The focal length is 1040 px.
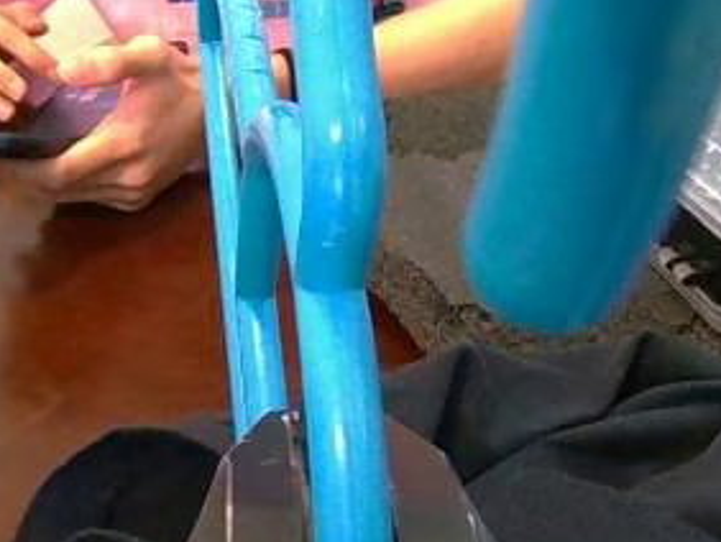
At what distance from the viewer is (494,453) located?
26.3 centimetres

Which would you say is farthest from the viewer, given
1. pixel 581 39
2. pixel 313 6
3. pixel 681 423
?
pixel 681 423

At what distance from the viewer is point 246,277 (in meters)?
0.14

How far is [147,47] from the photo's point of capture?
1.577 ft

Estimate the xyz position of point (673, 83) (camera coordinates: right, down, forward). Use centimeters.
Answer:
(1.6, -1.0, 5.7)

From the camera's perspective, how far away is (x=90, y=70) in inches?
18.21

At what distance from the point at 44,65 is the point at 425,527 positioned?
0.56 m

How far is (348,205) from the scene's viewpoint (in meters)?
0.08

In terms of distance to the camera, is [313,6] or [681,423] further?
[681,423]

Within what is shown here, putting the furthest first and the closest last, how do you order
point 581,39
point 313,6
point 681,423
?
point 681,423 > point 313,6 > point 581,39

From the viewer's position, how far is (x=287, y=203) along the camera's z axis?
0.09 m

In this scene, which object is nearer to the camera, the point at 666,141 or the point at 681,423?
the point at 666,141

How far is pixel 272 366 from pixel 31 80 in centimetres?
50.2

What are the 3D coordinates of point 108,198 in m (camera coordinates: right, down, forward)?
(-0.125, -0.036, 0.503)

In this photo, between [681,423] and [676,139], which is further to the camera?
[681,423]

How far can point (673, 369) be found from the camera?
0.28 m

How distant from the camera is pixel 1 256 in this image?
49.9cm

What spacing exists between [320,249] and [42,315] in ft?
1.29

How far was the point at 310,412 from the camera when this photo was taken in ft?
0.27

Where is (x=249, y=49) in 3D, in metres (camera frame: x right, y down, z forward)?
(-0.015, -0.029, 0.134)

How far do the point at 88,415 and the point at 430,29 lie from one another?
0.30 m

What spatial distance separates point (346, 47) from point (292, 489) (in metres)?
0.04

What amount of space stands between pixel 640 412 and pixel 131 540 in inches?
5.00
